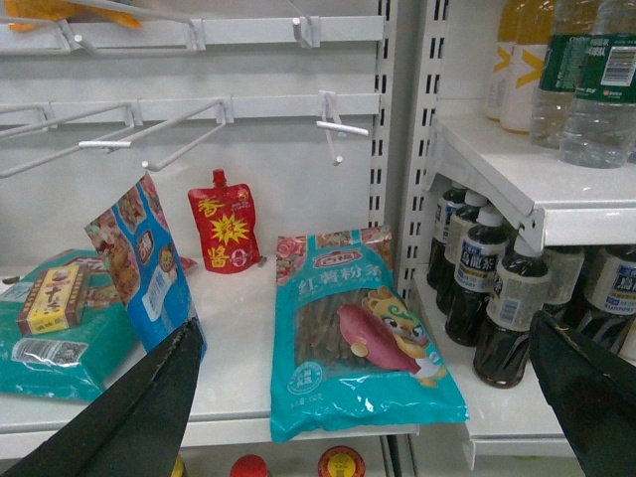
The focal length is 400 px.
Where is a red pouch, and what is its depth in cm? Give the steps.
Position in the image: (224, 211)
Opposite edges: (197, 227), (254, 214)
Size in the image = sqrt((254 - 197)^2 + (227 - 214)^2) = 58 px
True size ≈ 9.3 cm
Depth = focal length * true size / size in the image = 400 * 9.3 / 58 = 64.1 cm
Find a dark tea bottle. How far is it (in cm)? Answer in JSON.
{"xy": [522, 278], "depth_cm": 45.0}
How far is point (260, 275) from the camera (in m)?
0.673
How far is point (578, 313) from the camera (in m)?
0.540
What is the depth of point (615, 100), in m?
0.358
